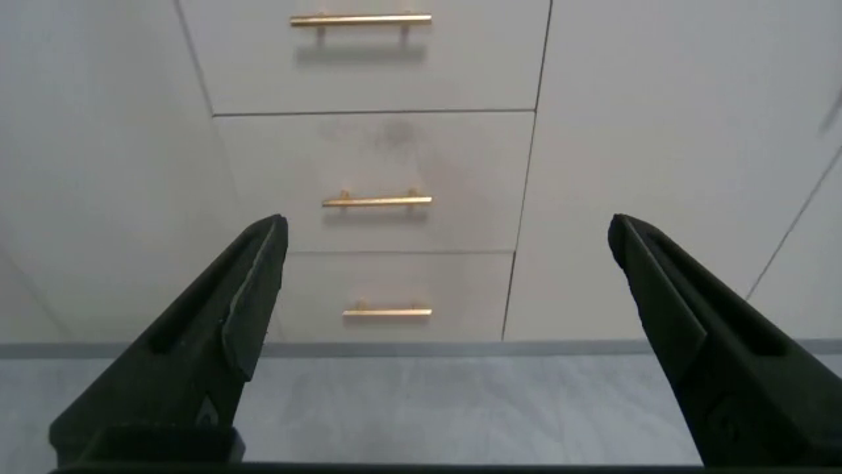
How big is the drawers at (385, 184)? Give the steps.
Real span ≈ 41.2 cm
Opposite edges: (237, 187), (523, 182)
Span in pixels = √((523 − 237)² + (187 − 182)²) = 286 px
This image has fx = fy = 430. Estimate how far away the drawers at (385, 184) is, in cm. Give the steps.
Distance from the camera = focal length × real span / span in pixels = 430 × 41.2 / 286 = 61.9 cm
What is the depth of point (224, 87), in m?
0.526
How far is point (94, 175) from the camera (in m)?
0.605
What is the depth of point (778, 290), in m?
0.769
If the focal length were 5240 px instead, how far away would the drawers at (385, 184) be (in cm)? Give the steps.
Distance from the camera = focal length × real span / span in pixels = 5240 × 41.2 / 286 = 754.9 cm
